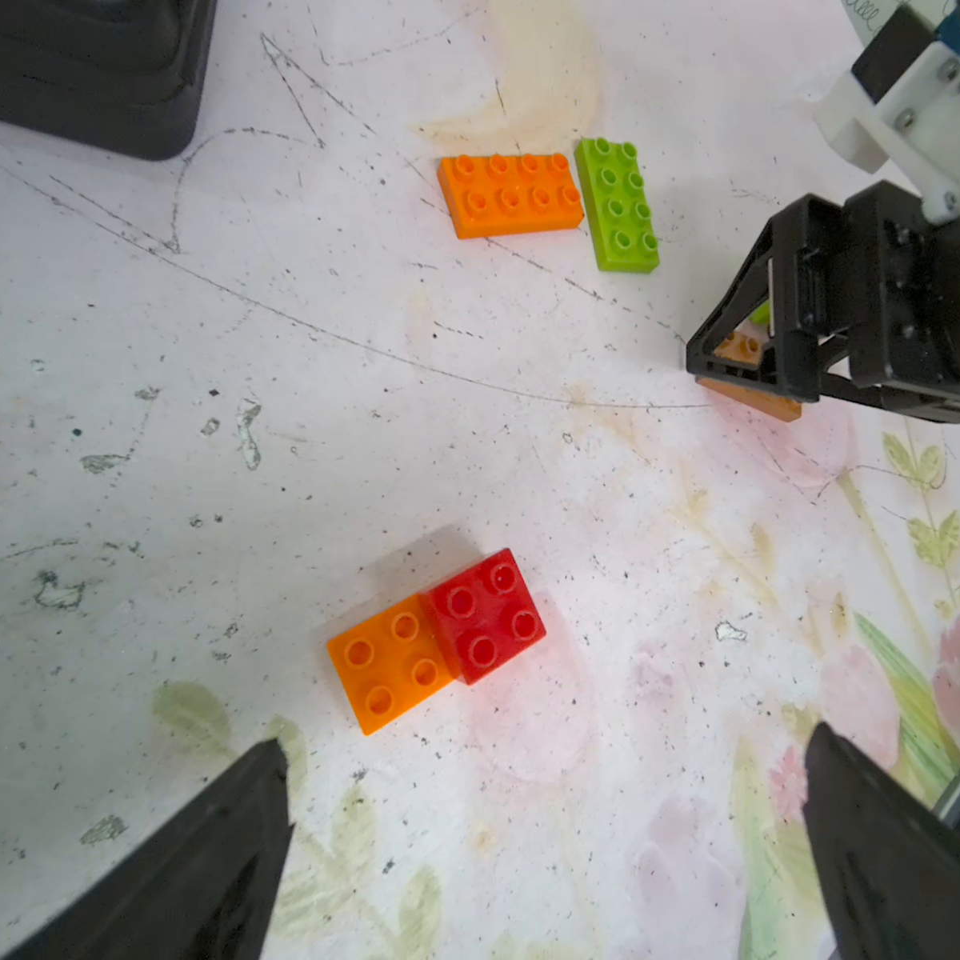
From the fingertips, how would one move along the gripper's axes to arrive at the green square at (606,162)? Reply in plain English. I'd say 29 mm right, 94 mm up and 247 mm forward.
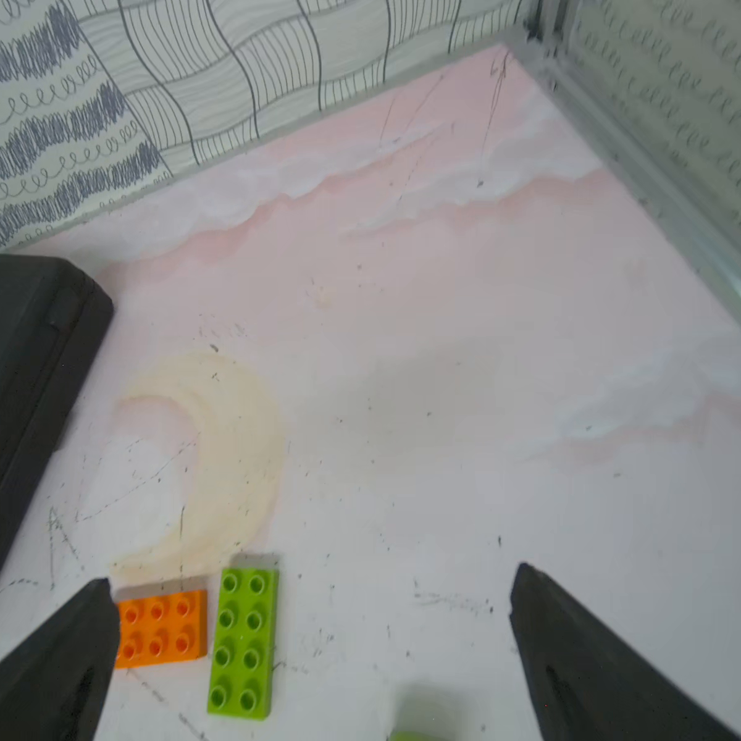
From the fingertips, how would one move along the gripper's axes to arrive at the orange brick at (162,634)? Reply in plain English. I'd say 84 mm left, 142 mm down and 80 mm forward.
